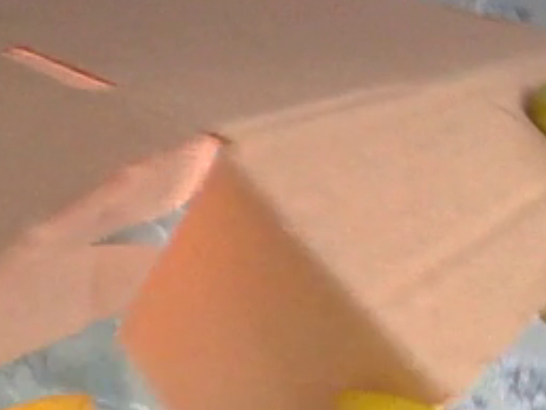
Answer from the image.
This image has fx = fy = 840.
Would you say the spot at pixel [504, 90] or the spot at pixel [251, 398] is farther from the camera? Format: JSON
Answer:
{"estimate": "spot at pixel [504, 90]"}
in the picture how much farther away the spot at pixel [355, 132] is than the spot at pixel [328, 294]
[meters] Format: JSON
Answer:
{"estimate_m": 0.023}
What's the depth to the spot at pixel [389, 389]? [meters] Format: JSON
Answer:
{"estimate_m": 0.092}
